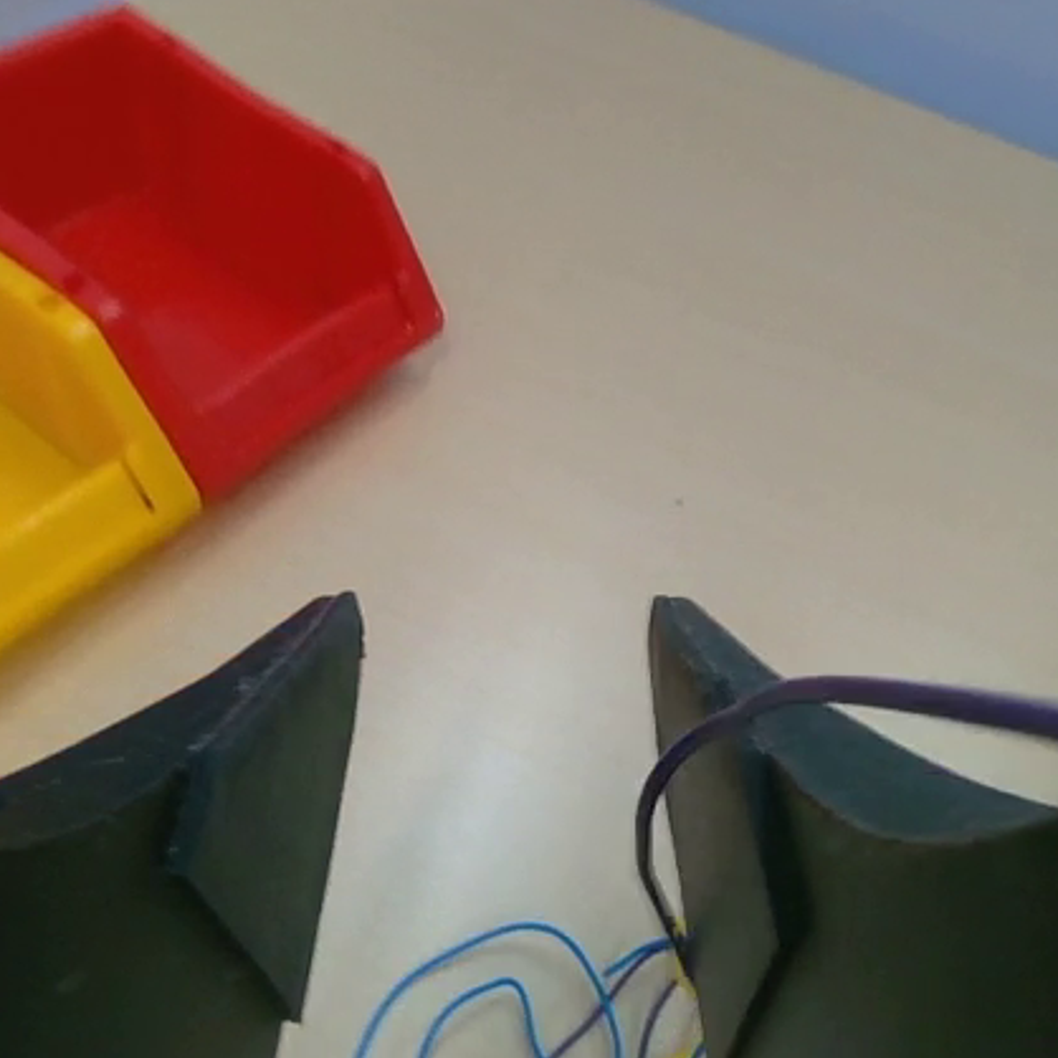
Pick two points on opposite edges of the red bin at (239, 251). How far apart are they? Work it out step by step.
Physical size ≈ 19.0 cm
Opposite edges: (12, 45), (350, 395)
Size in the image = √((350 − 12)² + (395 − 45)²) = 487 px
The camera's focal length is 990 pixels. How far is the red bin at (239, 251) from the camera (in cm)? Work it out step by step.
Distance from the camera = focal length × physical size / size in the image = 990 × 19.0 / 487 = 38.6 cm
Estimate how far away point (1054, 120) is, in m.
0.594
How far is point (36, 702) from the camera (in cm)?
30.7
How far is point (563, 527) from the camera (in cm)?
37.8
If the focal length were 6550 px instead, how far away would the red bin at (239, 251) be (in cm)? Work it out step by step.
Distance from the camera = focal length × physical size / size in the image = 6550 × 19.0 / 487 = 255.5 cm
